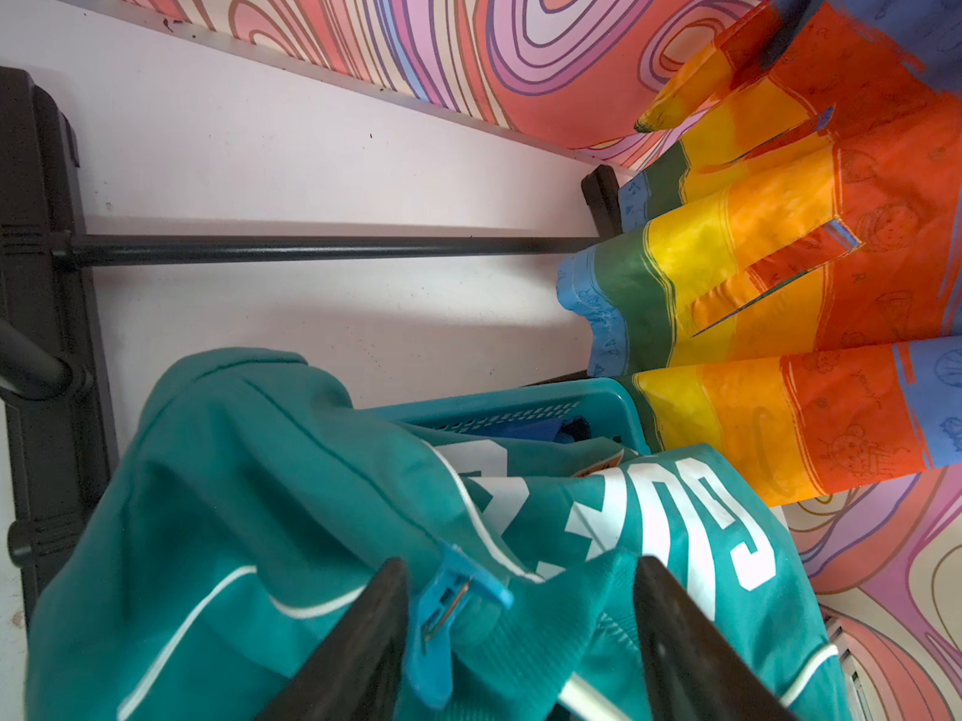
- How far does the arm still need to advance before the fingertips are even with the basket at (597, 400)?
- 9.4 in
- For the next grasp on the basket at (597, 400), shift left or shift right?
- right
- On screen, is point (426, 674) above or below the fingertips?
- below
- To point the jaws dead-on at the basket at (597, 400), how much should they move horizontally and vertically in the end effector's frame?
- right 2.6 in, then down 4.2 in
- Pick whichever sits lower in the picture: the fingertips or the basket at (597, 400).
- the fingertips
